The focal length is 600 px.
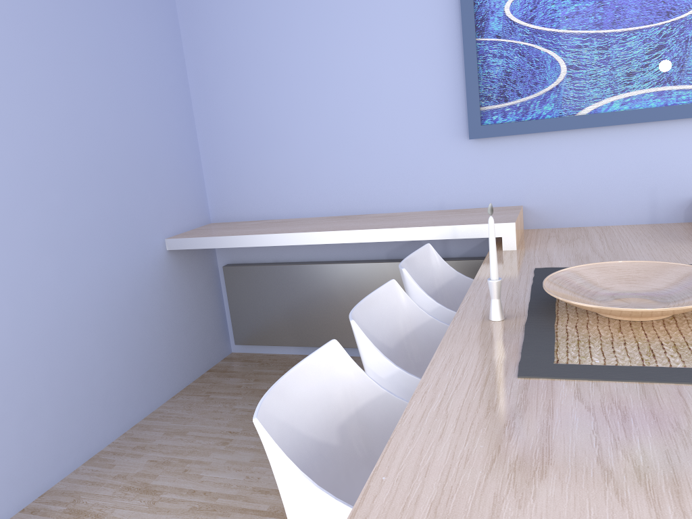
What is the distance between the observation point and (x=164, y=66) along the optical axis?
3.27 meters

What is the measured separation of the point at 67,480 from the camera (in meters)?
2.53

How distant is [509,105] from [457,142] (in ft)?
1.04

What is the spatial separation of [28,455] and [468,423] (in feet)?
6.49

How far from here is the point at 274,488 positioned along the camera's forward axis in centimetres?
231

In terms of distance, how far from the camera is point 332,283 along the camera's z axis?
3.38 meters

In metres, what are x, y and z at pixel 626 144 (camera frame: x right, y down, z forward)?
(1.30, -0.53, 2.78)

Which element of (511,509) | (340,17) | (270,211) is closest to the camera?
(511,509)

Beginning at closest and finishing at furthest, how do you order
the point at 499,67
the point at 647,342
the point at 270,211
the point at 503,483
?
the point at 503,483
the point at 647,342
the point at 499,67
the point at 270,211

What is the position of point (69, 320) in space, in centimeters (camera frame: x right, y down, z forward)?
(-120, 27, 260)

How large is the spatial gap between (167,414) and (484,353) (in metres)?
2.04

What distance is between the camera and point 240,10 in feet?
10.7

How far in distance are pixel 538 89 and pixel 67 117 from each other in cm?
213

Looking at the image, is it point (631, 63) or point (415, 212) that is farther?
point (415, 212)

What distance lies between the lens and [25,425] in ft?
7.82

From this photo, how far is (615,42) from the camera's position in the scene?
263 centimetres

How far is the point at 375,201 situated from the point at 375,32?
86 cm

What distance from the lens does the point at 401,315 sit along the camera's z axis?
6.80 ft

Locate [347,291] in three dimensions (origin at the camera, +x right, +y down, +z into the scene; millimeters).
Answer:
(9, 180, 3356)

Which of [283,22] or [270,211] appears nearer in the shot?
[283,22]

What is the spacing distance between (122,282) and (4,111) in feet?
3.07

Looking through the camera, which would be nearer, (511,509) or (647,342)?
(511,509)

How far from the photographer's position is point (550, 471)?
3.33 feet
